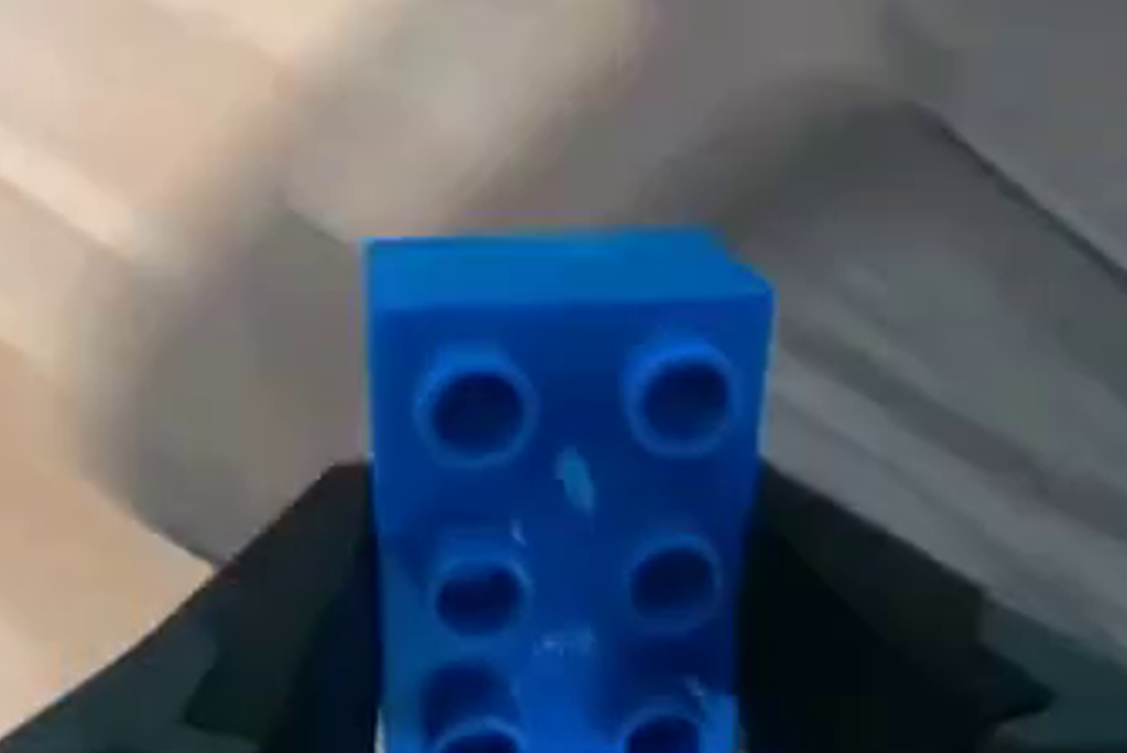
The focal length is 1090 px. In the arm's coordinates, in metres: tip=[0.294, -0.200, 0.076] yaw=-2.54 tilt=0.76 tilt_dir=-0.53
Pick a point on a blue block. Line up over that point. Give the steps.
Blue block: at (565, 568)
Where the gripper would land: (553, 506)
Offset right in the image: about 0.007 m
Offset up in the image: about -0.008 m
Image right, in the arm's axes = (cos(yaw), sin(yaw)) = (cos(-2.54), sin(-2.54)) = (-0.824, -0.566)
Image up, in the arm's axes = (-sin(yaw), cos(yaw)) = (0.566, -0.824)
Move = offset right * image right + offset up * image up = 0.007 * (-0.824, -0.566) + (-0.008) * (0.566, -0.824) = (-0.010, 0.003) m
Target = tip + move = (0.294, -0.200) + (-0.010, 0.003) = (0.284, -0.197) m
Distance to move = sqrt((-0.010)^2 + 0.003^2) = 0.010 m
Lined up before the move (within 0.02 m)? 0.010 < 0.02, so yes
